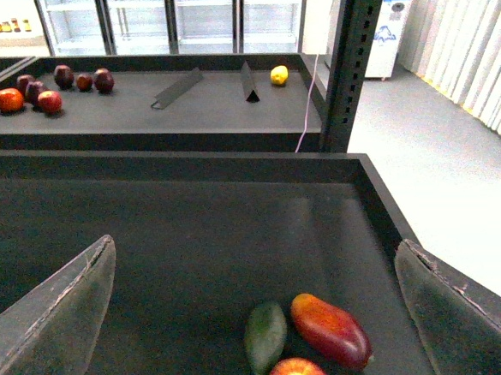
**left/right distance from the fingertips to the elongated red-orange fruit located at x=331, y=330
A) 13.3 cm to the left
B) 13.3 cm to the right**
B

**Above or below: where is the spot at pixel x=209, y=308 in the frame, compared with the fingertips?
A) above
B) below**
B

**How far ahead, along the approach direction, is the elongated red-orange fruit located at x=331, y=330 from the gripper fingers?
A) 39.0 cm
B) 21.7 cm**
B

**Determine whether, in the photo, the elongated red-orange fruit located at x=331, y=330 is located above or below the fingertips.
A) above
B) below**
B

